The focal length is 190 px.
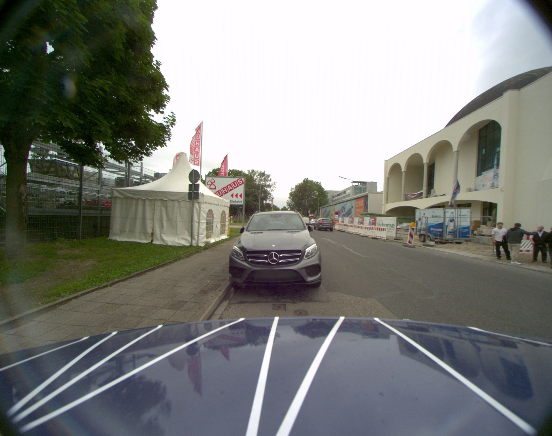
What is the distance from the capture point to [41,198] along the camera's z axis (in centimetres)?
688

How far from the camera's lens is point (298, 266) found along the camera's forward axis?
352 centimetres

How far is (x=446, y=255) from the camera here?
10.5 m

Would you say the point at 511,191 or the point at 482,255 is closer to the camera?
the point at 482,255

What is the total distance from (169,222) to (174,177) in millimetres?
2530

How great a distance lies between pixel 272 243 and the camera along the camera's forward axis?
402cm

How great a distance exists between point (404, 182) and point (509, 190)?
13.3 metres

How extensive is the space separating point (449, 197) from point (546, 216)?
26.2 feet

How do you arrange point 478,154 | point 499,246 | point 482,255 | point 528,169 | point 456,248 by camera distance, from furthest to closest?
point 478,154
point 528,169
point 456,248
point 482,255
point 499,246

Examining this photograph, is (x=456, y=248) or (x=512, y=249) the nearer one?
(x=512, y=249)

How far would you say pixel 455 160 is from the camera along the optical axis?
63.4 ft

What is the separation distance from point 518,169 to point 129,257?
24784mm

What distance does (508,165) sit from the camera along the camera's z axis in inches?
580

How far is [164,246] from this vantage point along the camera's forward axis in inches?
318

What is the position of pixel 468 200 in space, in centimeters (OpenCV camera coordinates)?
(1766, -186, 1791)

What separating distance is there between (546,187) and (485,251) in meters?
6.24

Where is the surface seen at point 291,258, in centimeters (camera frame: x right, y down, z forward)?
(25, 69, 351)

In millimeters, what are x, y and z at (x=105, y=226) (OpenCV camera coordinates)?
(-8796, 324, 9941)

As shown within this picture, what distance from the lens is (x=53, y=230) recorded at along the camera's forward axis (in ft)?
24.1

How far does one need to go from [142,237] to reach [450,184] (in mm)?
29119

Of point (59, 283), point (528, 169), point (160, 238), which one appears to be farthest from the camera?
point (528, 169)

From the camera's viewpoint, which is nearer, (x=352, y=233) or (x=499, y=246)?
(x=499, y=246)

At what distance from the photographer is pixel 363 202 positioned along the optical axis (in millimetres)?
41399
